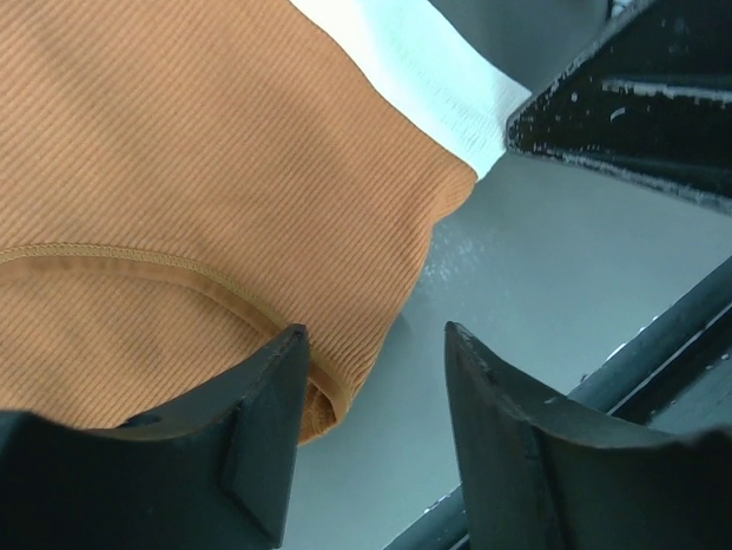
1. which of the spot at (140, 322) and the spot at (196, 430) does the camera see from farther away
spot at (140, 322)
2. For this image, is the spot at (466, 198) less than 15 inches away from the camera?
yes
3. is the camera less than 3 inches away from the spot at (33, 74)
no
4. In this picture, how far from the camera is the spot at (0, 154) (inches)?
5.0
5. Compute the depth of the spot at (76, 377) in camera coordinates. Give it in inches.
5.5
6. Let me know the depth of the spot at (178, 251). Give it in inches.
5.6
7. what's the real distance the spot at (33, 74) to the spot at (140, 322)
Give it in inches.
2.9
